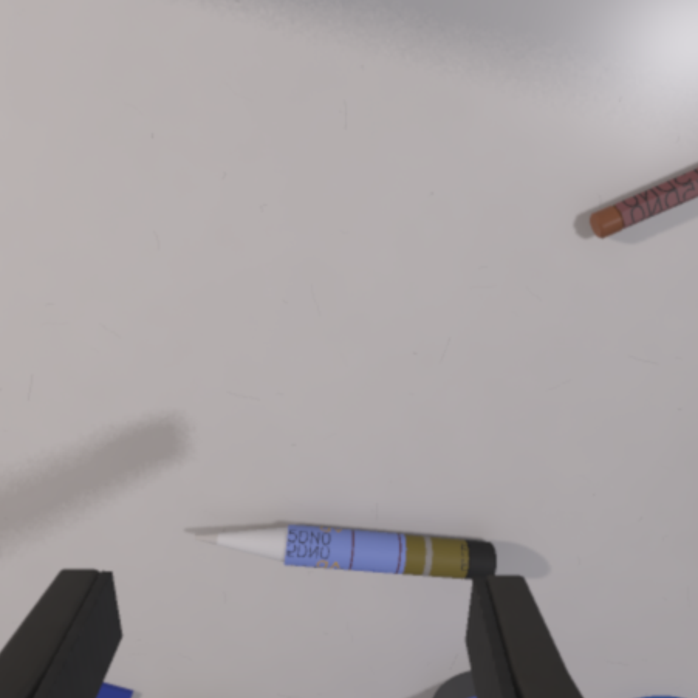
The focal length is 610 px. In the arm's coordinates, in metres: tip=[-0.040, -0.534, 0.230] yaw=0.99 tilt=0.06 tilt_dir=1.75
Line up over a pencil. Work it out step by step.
Pencil: at (695, 183)
Going straight down, the gripper lands at: (311, 358)
Offset right in the image ~ 0.141 m
Offset up in the image ~ 0.073 m
Image right, in the arm's axes = (cos(yaw), sin(yaw)) = (cos(0.99), sin(0.99)) = (0.549, 0.836)
Image up, in the arm's axes = (-sin(yaw), cos(yaw)) = (-0.836, 0.549)
Move = offset right * image right + offset up * image up = 0.141 * (0.549, 0.836) + 0.073 * (-0.836, 0.549) = (0.016, 0.158) m
Goal = tip + move = (-0.040, -0.534) + (0.016, 0.158) = (-0.024, -0.376) m
Length of the move = sqrt(0.016**2 + 0.158**2) = 0.159 m
Lined up to begin with (within 0.02 m)? 0.159 >= 0.02, so no
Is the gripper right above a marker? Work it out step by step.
Marker: at (364, 551)
Going straight down, the gripper lands at: (311, 358)
Offset right in the image ~ 0.024 m
Offset up in the image ~ -0.084 m
Image right, in the arm's axes = (cos(yaw), sin(yaw)) = (cos(0.99), sin(0.99)) = (0.549, 0.836)
Image up, in the arm's axes = (-sin(yaw), cos(yaw)) = (-0.836, 0.549)
Move = offset right * image right + offset up * image up = 0.024 * (0.549, 0.836) + (-0.084) * (-0.836, 0.549) = (0.083, -0.026) m
Goal = tip + move = (-0.040, -0.534) + (0.083, -0.026) = (0.043, -0.560) m
Length of the move = sqrt(0.083**2 + (-0.026)**2) = 0.087 m
Lined up (within 0.02 m)? 0.087 >= 0.02, so no
